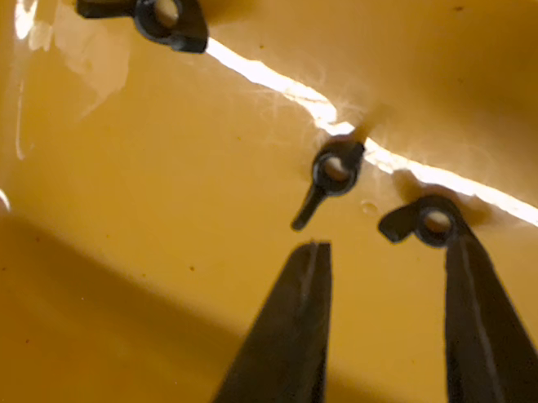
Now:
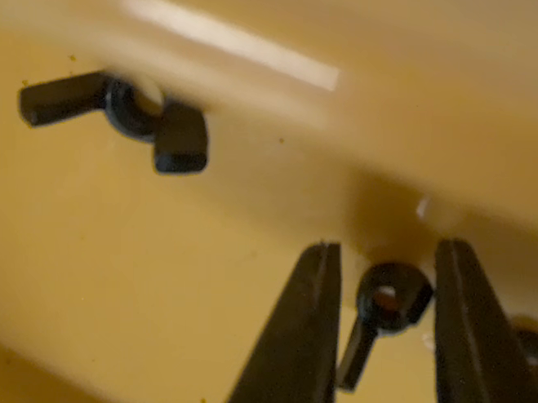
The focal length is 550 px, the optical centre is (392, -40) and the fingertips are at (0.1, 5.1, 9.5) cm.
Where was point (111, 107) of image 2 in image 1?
[138, 13]
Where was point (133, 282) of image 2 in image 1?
[144, 165]
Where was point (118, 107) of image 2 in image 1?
[143, 14]
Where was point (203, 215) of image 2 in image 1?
[201, 105]
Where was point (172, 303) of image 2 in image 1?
[173, 183]
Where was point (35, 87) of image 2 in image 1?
out of view
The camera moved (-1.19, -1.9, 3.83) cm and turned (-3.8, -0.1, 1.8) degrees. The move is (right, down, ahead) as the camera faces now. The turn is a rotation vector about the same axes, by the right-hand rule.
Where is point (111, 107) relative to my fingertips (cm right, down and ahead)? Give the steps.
Match in image 1: (138, 13)
Lens distortion: small
Corrected for the turn = (138, 13) rotated by (3.8, 0.1, -1.8) degrees = (142, -16)
Disparity in y = -16 - 107 = -123 px
Pixels from centre = -16 - (-40) = 24 px
Depth = (focal length * move down - pixels from centre * move ahead) / disparity = (550 * (-1.9) - 24 * 3.83) / (-123) = (-1045 - 91.92) / (-123) = -1136.92 / (-123) = 9.2 cm
Right of the camera: about -4.7 cm
Down from the camera: about 2.3 cm
From the fingertips = (right, down, depth) - fingertips = (-4.7, 2.3, 9.2) - (0.1, 5.1, 9.5) = (-4.8, -2.8, -0.3) cm
Between the fingers? no
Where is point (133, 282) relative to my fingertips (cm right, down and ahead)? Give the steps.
Match in image 1: (144, 165)
Lens distortion: small
Corrected for the turn = (144, 165) rotated by (3.8, 0.1, -1.8) degrees = (157, 132)
Disparity in y = 132 - 282 = -150 px
Pixels from centre = 132 - (-40) = 172 px
Depth = (focal length * move down - pixels from centre * move ahead) / disparity = (550 * (-1.9) - 172 * 3.83) / (-150) = (-1045 - 658.76) / (-150) = -1703.76 / (-150) = 11.4 cm
Right of the camera: about -5.3 cm
Down from the camera: about 6.3 cm
From the fingertips = (right, down, depth) - fingertips = (-5.3, 6.3, 11.4) - (0.1, 5.1, 9.5) = (-5.4, 1.2, 1.9) cm
Between the fingers? no
